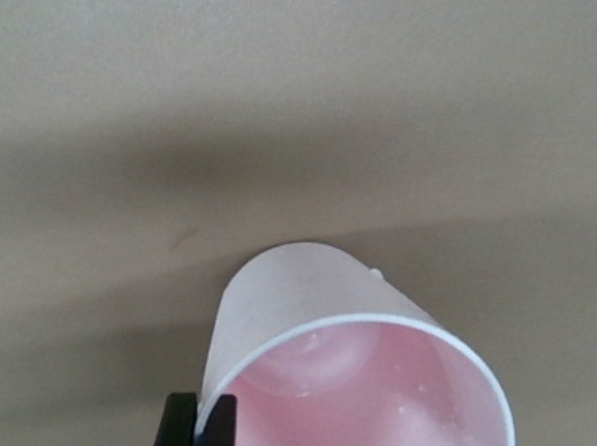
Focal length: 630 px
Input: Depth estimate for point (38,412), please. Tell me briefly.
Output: It's roughly 220 millimeters from the lens.
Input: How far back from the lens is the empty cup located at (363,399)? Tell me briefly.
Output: Maybe 214 millimeters.
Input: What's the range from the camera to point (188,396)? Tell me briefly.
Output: It's roughly 160 millimeters from the lens.
